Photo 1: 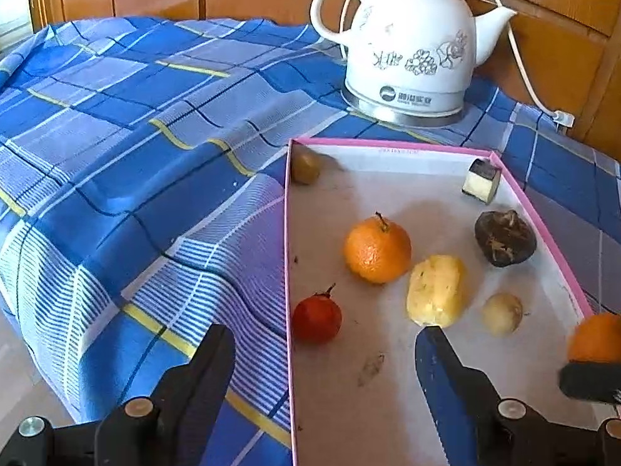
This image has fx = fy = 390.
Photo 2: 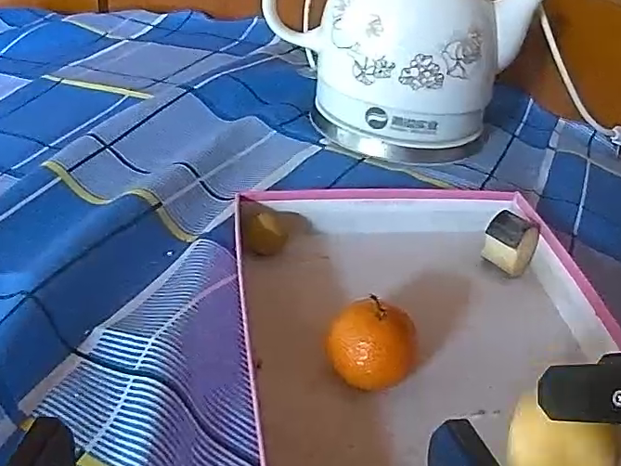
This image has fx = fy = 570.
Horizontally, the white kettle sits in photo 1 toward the right.
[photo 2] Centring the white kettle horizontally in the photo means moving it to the left.
